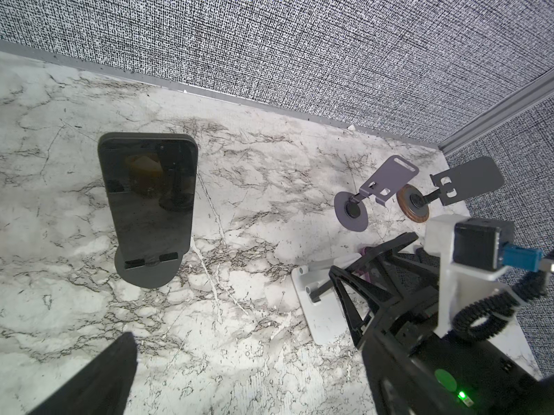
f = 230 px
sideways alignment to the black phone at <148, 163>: 8 centimetres left.
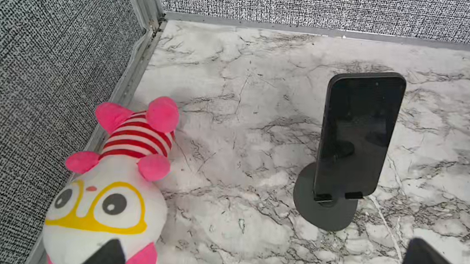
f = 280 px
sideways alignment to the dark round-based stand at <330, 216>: 9 centimetres right.
